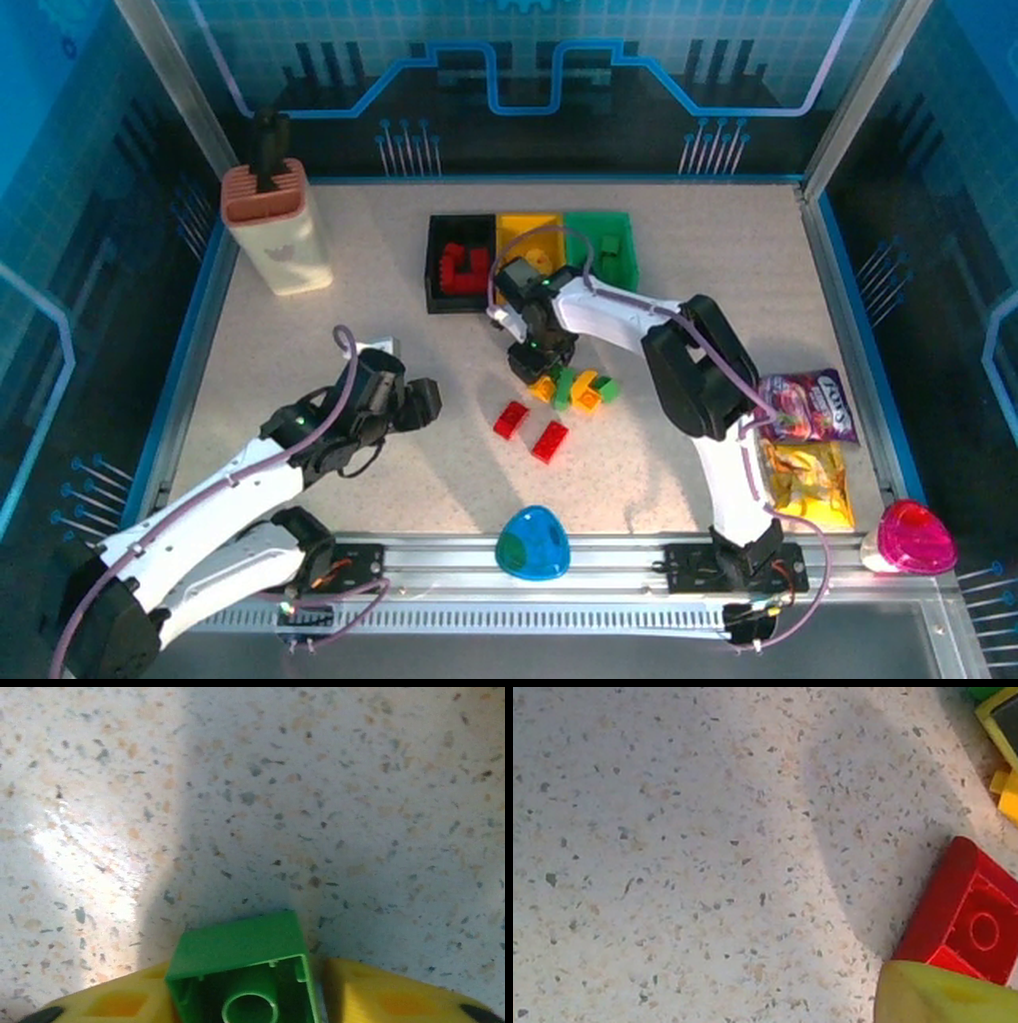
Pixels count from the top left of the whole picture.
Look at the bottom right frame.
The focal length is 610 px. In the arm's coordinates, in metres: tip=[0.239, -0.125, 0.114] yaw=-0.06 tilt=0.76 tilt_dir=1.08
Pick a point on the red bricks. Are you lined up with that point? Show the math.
Red bricks: pixel (968, 920)
Spot straight below the gripper: (566, 944)
Error right in the picture ≈ 0.138 m
Error up in the picture ≈ 0.006 m
Picture right, in the arm's axes = (cos(yaw), sin(yaw)) = (cos(-0.06), sin(-0.06)) = (0.998, -0.060)
Picture up, in the arm's axes = (-sin(yaw), cos(yaw)) = (0.060, 0.998)
Move = error right × picture right + error up × picture up = 0.138 × (0.998, -0.060) + 0.006 × (0.060, 0.998) = (0.138, -0.002) m
Goal = tip + move = (0.239, -0.125) + (0.138, -0.002) = (0.377, -0.127) m
Length of the move = √(0.138² + (-0.002)²) = 0.138 m
Lined up (within 0.02 m)? 0.138 ≥ 0.02, so no
